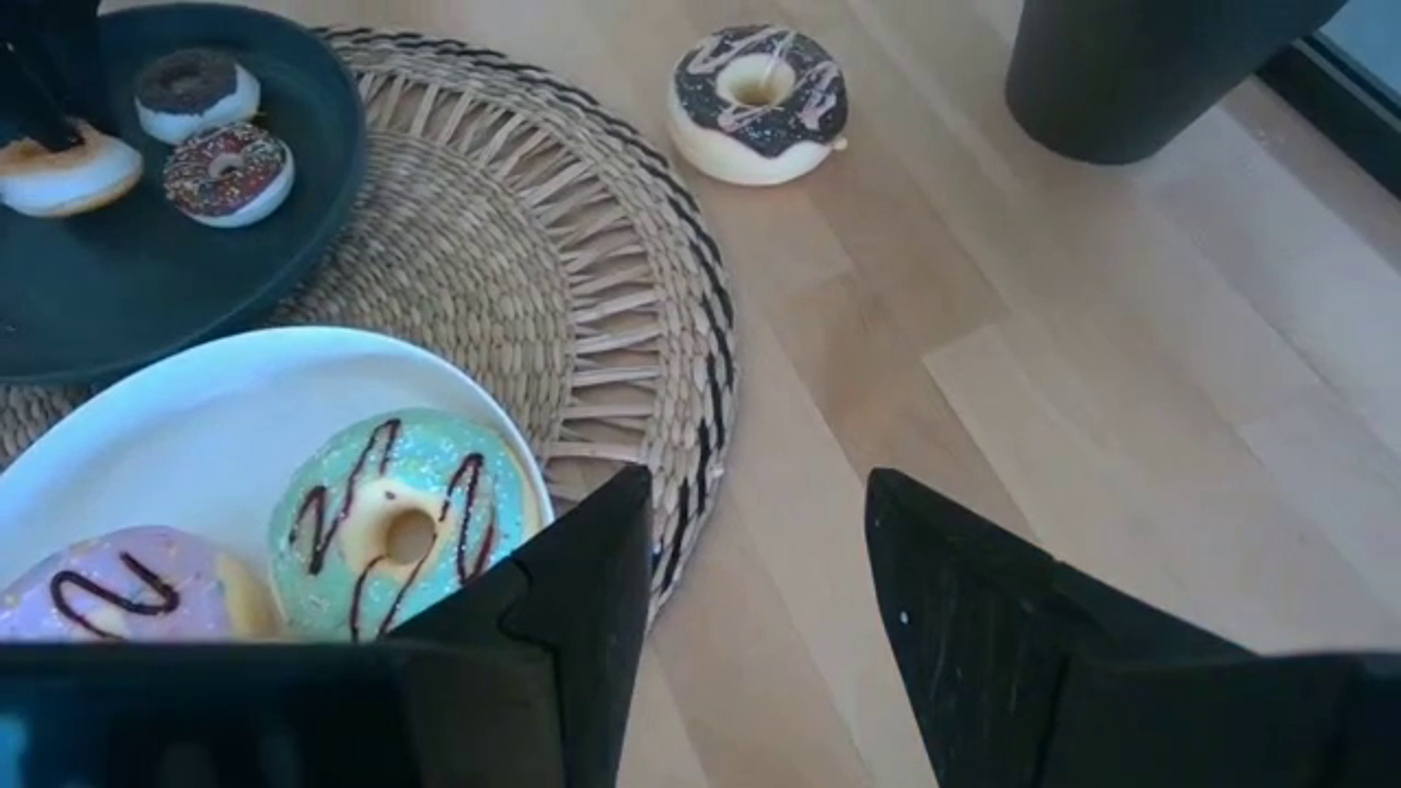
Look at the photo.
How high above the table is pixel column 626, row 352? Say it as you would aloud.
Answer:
zero centimetres
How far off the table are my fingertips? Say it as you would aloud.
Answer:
fourteen centimetres
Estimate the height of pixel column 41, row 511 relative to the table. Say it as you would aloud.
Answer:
two centimetres
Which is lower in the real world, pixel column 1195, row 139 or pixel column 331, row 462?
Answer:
pixel column 1195, row 139
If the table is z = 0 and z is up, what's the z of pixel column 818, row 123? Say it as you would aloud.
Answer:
three centimetres
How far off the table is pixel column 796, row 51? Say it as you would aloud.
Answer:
three centimetres
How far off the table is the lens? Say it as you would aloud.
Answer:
twenty-five centimetres
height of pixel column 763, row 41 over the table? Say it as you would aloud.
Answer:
three centimetres
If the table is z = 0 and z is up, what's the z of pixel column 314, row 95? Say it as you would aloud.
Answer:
two centimetres
